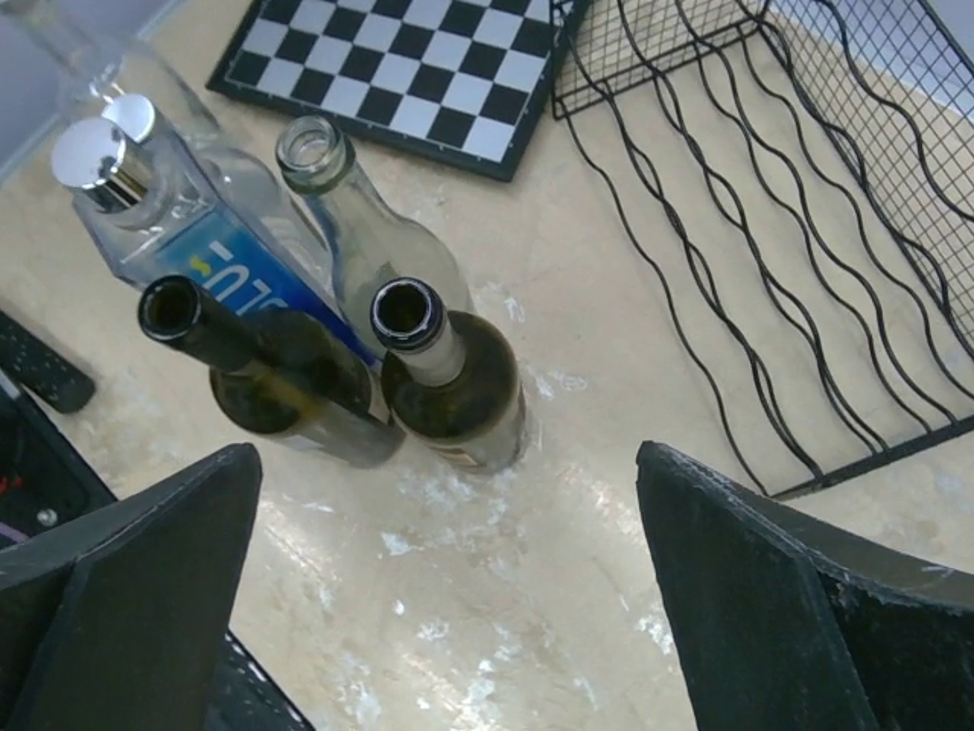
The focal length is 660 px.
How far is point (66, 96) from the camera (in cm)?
47.7
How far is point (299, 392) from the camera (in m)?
0.351
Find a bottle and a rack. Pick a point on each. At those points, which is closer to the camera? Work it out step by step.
Bottle: at (422, 335), depth ≈ 24.8 cm
Rack: at (871, 280), depth ≈ 50.7 cm
Comparison: 24.8 < 50.7
Closer to the camera: bottle
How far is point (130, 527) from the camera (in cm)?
9.6
